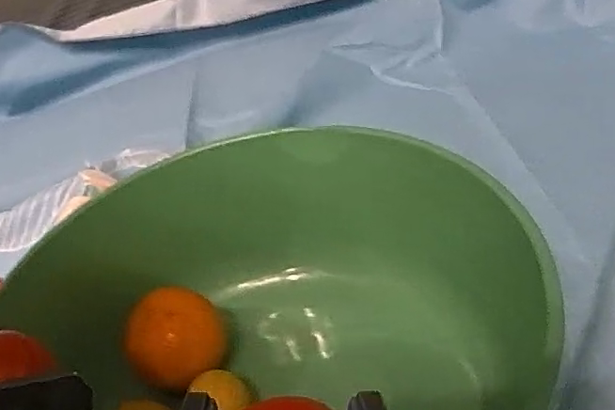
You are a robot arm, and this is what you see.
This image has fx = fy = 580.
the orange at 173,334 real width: 0.04 meters
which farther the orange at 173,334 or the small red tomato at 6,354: the orange
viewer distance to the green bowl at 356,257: 0.26 meters
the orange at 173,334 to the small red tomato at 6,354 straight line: 0.10 meters
